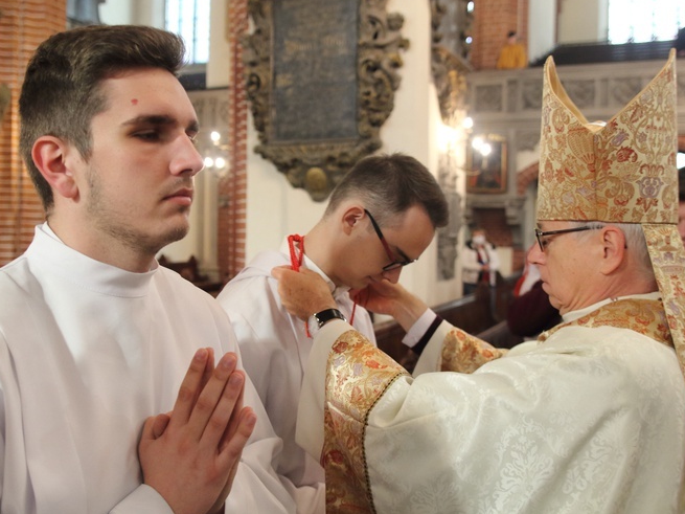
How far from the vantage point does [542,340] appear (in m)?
1.96

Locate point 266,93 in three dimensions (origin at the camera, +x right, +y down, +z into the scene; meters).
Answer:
(-0.72, -1.54, 6.52)

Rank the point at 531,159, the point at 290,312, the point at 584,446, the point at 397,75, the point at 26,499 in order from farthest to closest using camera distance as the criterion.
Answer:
the point at 531,159, the point at 397,75, the point at 290,312, the point at 584,446, the point at 26,499

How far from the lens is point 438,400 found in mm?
1739

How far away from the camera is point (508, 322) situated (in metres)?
3.57

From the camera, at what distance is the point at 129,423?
1.27 meters

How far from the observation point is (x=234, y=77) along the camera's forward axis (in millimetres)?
6952

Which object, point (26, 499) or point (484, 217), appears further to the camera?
point (484, 217)

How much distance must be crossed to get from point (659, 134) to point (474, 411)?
90cm

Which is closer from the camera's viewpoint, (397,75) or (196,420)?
(196,420)

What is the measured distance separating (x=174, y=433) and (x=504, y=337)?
508 centimetres

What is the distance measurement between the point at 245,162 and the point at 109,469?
5.75 metres

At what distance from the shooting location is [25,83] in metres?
1.34

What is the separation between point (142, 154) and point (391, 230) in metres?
1.17

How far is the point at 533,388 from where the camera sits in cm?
166

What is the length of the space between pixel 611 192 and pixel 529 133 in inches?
474

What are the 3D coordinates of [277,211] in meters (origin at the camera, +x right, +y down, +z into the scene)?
(-0.62, -0.43, 6.59)

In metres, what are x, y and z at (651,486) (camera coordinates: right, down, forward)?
(0.71, 0.53, 1.62)

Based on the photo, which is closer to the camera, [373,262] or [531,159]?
[373,262]

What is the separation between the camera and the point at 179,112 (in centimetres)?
133

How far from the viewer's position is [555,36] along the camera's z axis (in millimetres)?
18280

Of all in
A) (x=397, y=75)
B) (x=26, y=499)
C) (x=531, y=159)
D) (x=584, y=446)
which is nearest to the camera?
(x=26, y=499)

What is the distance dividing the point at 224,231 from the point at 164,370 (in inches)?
529
